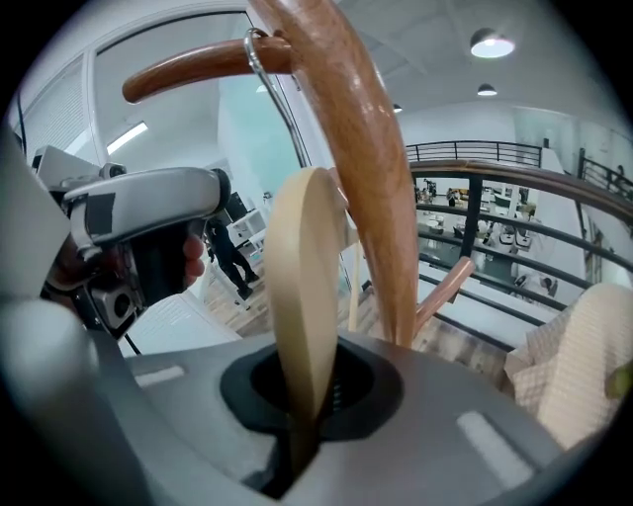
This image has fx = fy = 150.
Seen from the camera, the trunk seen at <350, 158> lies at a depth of 53 mm.
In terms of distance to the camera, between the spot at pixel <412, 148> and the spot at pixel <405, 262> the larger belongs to the spot at pixel <412, 148>.
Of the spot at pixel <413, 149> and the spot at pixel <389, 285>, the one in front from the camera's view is the spot at pixel <389, 285>.
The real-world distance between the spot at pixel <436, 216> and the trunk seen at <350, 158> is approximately 7136 mm.
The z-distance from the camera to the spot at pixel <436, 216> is 5077 mm.
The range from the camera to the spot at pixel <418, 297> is 1005 mm.
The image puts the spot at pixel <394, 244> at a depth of 68 mm.
